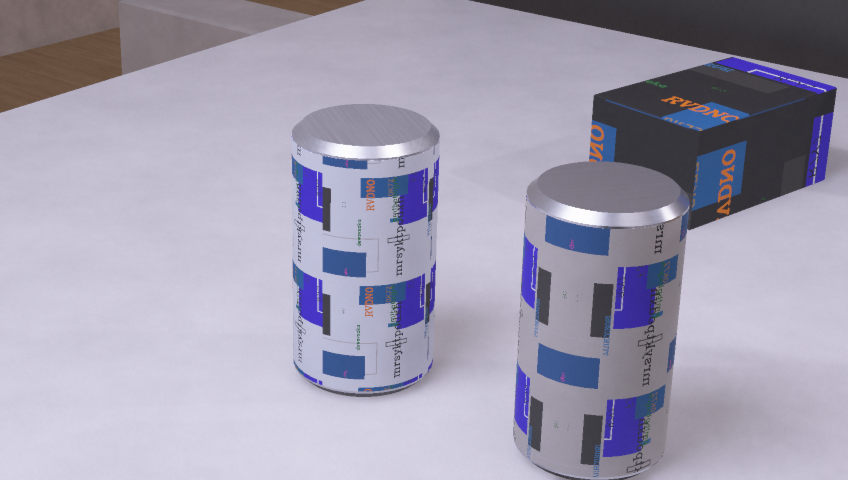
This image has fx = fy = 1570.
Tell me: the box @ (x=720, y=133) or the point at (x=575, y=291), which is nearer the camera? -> the point at (x=575, y=291)
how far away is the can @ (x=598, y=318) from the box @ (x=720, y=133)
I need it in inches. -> 12.2 in
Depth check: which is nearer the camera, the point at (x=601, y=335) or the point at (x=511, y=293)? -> the point at (x=601, y=335)
